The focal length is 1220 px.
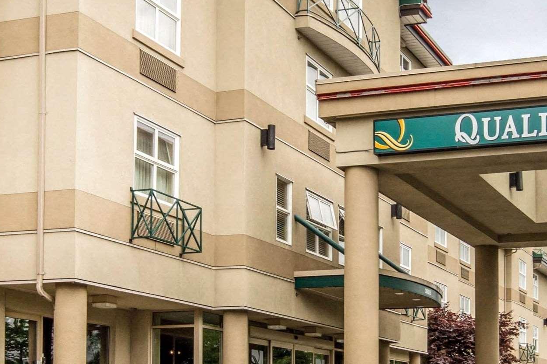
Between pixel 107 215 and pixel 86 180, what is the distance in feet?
2.78

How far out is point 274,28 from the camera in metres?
26.5

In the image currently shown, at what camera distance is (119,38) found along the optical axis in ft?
70.5

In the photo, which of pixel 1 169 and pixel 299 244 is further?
pixel 299 244

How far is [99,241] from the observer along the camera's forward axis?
810 inches

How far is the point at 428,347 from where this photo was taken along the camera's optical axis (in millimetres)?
42754

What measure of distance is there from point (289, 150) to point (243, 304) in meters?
4.28

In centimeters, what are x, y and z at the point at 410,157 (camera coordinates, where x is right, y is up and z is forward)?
(256, 46, 2265)

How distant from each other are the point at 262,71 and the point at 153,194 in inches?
190

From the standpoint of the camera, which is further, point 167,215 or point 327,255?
point 327,255

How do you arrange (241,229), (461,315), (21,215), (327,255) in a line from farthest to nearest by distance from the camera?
(461,315) → (327,255) → (241,229) → (21,215)

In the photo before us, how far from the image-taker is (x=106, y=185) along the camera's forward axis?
20925 mm

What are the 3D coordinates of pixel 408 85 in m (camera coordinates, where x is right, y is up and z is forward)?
(2.50, 1.78, 22.39)

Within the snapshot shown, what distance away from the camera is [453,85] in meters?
22.0

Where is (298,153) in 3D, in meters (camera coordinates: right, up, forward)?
(0.56, 0.64, 27.51)

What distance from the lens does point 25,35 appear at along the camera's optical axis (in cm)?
2072

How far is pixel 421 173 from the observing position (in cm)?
2407

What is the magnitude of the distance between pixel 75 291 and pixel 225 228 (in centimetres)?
500

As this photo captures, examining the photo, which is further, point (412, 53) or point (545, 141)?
point (412, 53)

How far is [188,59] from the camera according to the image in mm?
24042

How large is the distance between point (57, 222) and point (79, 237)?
16.9 inches

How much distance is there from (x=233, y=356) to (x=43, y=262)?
5828mm

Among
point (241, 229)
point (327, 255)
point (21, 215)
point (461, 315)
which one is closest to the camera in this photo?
point (21, 215)
